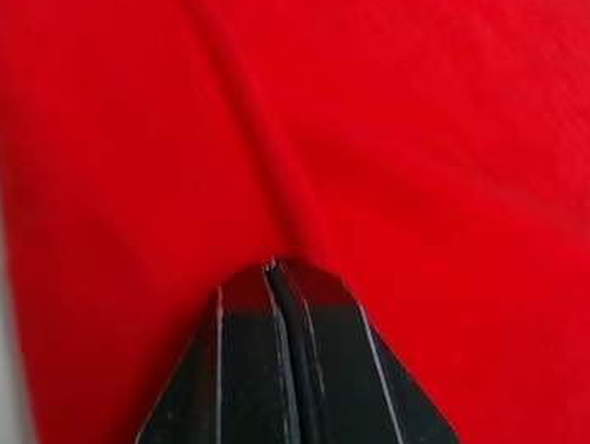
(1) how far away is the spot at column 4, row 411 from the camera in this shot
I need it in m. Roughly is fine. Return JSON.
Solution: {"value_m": 0.08}
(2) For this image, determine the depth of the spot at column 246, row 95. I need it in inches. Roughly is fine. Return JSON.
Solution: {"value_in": 5}
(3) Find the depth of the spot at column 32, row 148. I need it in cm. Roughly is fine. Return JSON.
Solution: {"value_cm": 10}
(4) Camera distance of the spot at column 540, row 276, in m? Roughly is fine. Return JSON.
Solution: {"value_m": 0.12}
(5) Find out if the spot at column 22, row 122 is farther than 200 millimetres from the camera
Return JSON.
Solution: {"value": false}
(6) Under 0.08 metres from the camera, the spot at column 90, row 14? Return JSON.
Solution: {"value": false}
